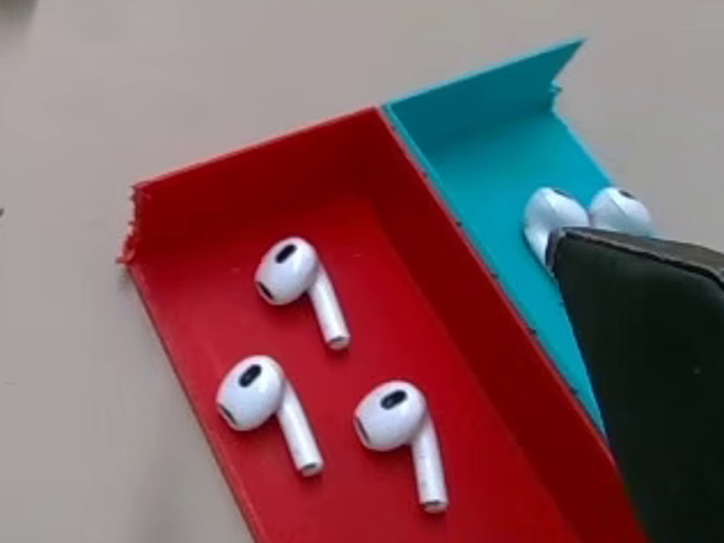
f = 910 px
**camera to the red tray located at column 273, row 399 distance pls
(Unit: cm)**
20.6 centimetres

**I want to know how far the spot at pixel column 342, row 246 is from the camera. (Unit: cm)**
24.1 centimetres

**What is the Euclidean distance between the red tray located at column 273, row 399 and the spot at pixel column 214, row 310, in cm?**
3.2 centimetres

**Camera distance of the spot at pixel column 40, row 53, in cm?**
25.7 centimetres

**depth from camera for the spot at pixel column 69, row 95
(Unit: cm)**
25.1 centimetres

